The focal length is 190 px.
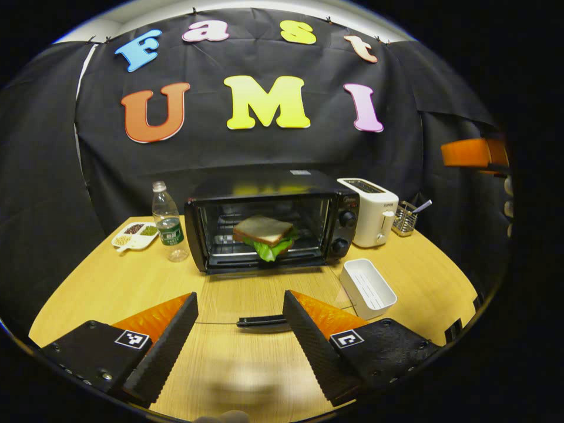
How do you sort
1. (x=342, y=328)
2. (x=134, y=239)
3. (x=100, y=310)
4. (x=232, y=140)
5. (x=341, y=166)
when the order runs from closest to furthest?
1. (x=342, y=328)
2. (x=100, y=310)
3. (x=134, y=239)
4. (x=232, y=140)
5. (x=341, y=166)

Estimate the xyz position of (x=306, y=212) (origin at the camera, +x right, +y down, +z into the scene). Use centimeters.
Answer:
(6.3, 0.4, 46.6)

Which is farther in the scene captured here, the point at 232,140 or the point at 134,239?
the point at 232,140

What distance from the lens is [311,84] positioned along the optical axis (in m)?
0.642

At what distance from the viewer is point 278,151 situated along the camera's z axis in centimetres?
71.3

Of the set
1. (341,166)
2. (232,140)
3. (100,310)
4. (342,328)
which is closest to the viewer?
(342,328)

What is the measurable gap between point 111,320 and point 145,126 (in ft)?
2.552

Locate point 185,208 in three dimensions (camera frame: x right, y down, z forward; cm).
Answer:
(-16.5, -0.7, 29.1)

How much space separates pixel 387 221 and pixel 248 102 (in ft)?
2.240

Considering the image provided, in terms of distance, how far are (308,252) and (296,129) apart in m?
0.564

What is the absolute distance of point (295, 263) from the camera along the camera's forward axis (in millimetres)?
383

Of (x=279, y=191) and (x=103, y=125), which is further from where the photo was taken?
(x=103, y=125)

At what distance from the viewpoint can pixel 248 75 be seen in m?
0.582

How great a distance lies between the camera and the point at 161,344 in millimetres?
55

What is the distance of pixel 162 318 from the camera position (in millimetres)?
80

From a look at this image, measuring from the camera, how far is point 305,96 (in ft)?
2.163

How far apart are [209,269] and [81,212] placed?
2.447 feet

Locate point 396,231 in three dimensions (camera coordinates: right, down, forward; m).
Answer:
(0.390, 0.071, 0.542)

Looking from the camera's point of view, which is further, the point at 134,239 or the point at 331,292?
the point at 134,239

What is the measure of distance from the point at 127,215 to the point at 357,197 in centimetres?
91.0

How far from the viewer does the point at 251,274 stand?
382 mm

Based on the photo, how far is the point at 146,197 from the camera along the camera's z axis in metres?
0.643

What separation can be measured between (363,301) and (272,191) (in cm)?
26.9
